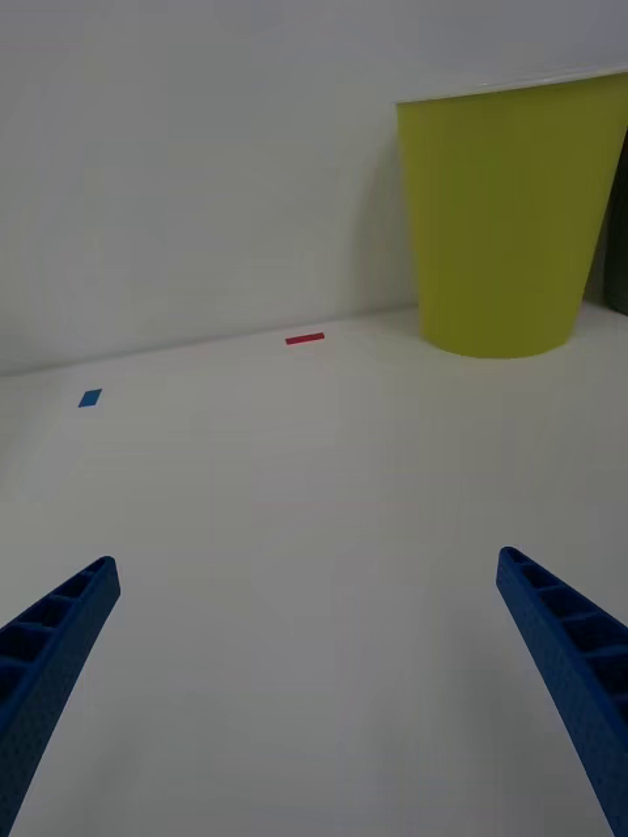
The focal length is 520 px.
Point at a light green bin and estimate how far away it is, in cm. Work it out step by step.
Pixel: (504, 221)
Opposite edges: (511, 90), (541, 353)
Span in pixels = sqrt((541 - 511)^2 + (353 - 90)^2) = 265 px
Physical span: about 23.0 cm
Distance from the camera = focal length * physical span / span in pixels = 520 * 23.0 / 265 = 45.1 cm
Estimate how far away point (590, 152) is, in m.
0.397
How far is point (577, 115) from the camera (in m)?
0.374
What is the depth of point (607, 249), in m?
0.551
